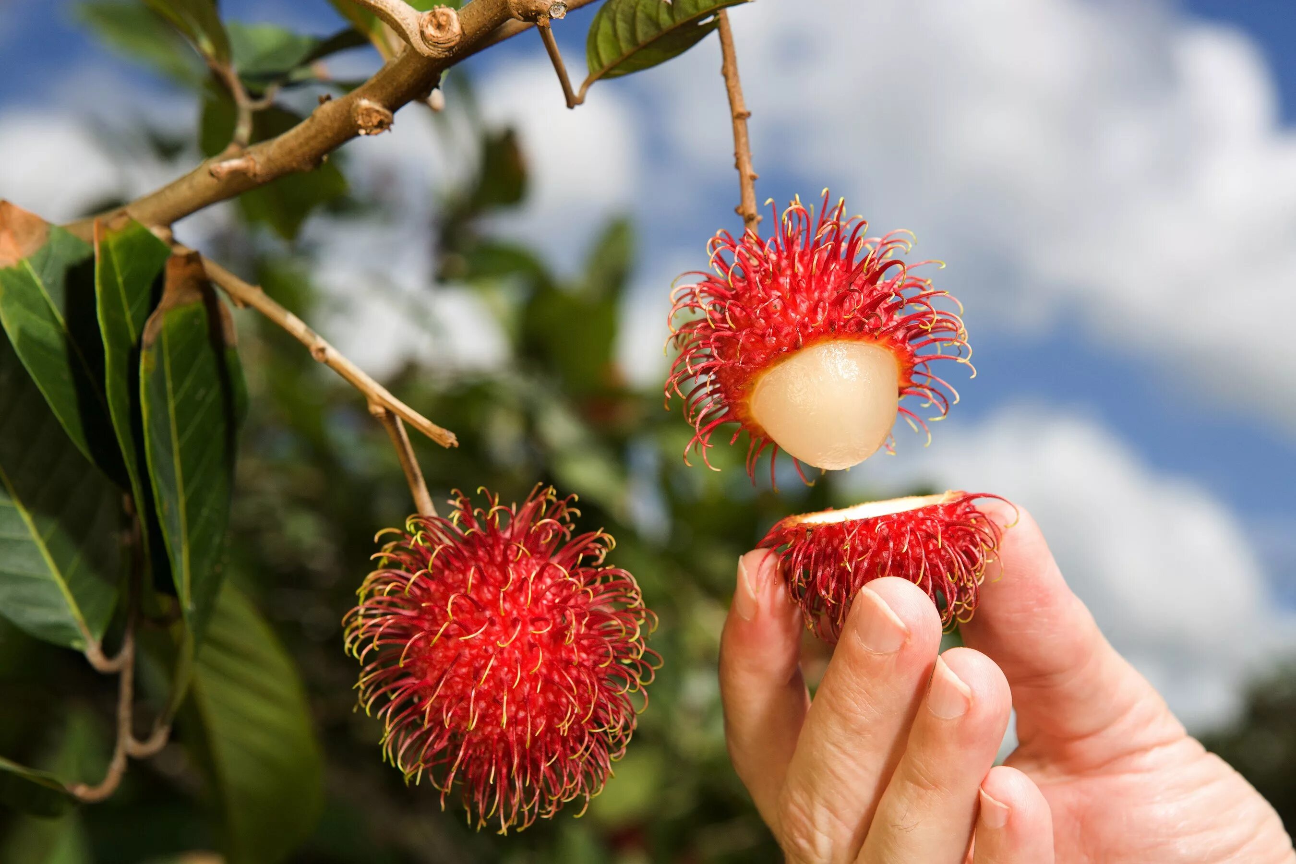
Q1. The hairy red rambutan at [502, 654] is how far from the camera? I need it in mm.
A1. 236

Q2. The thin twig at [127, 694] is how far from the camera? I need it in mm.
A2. 267

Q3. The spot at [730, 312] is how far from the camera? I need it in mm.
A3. 235

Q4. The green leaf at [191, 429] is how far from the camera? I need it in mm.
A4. 245

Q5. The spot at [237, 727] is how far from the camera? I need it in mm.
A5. 302

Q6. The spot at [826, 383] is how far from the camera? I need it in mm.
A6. 230

